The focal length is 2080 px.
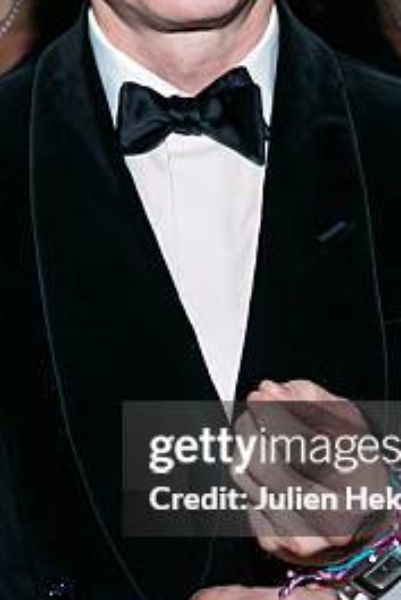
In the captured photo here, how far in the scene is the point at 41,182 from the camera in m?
1.73

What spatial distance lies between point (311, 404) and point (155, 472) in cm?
24

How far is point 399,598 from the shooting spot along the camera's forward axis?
5.30 ft

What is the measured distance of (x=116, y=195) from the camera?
5.63 ft

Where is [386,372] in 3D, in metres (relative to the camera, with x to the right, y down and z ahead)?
(0.15, 0.06, 1.71)

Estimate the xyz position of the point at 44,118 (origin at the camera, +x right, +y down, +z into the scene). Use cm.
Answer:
(-13, -15, 176)

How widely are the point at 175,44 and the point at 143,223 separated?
15cm

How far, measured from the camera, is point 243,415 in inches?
58.9

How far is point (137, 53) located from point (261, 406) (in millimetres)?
403

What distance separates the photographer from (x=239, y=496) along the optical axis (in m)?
1.68

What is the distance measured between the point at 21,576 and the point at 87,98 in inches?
15.9

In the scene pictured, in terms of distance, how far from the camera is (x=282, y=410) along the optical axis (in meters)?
1.46

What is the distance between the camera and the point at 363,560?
5.01 feet

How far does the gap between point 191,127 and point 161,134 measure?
26mm

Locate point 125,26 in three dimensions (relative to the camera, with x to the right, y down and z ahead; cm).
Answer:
(-6, -23, 171)

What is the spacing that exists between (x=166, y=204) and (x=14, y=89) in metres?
0.17

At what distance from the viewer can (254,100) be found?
173cm

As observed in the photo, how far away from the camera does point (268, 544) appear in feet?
4.85
